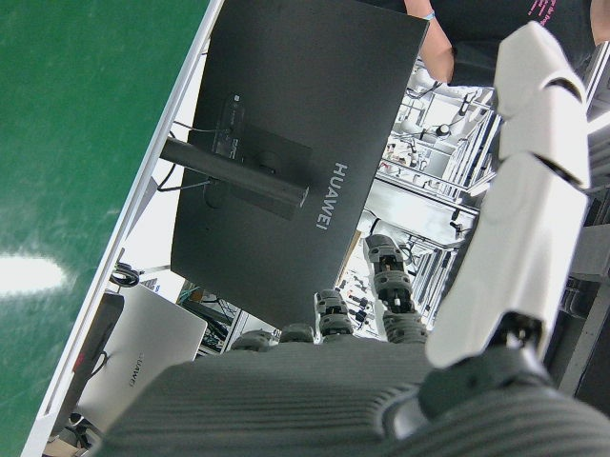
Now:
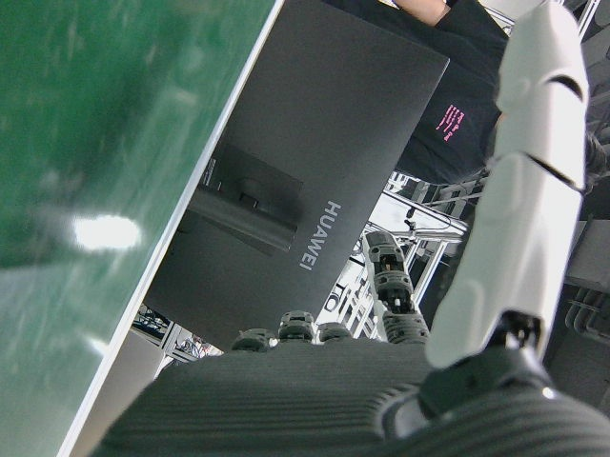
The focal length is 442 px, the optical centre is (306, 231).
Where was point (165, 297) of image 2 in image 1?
[204, 270]
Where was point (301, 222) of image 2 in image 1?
[314, 185]
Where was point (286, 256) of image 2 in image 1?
[304, 219]
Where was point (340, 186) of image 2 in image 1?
[345, 148]
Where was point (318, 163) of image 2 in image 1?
[324, 130]
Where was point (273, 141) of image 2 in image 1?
[283, 115]
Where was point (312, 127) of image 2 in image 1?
[315, 98]
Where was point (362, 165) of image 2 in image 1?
[362, 126]
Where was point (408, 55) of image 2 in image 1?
[392, 23]
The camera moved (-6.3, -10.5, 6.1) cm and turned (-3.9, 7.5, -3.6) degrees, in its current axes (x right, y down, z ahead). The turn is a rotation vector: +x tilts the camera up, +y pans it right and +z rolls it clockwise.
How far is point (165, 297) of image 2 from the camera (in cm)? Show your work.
Same point in image 1: (204, 270)
Lens distortion: small
Without the rotation = (204, 270) rotated by (3.9, -7.5, 3.6) degrees = (140, 232)
Shift in y = 232 - 297 = -65 px
Pixels from centre = 232 - 231 = 1 px
Depth = (focal length * move down - pixels from centre * move ahead) / shift = (442 * (-10.5) - 1 * 6.1) / (-65) = (-4641 - 6.1) / (-65) = -4647.1 / (-65) = 71.5 cm
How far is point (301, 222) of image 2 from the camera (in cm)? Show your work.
Same point in image 1: (314, 185)
Lens distortion: small
Without the rotation = (314, 185) rotated by (3.9, -7.5, 3.6) degrees = (260, 153)
Shift in y = 153 - 222 = -69 px
Pixels from centre = 153 - 231 = -78 px
Depth = (focal length * move down - pixels from centre * move ahead) / shift = (442 * (-10.5) - (-78) * 6.1) / (-69) = (-4641 - (-475.8)) / (-69) = -4165.2 / (-69) = 60.4 cm
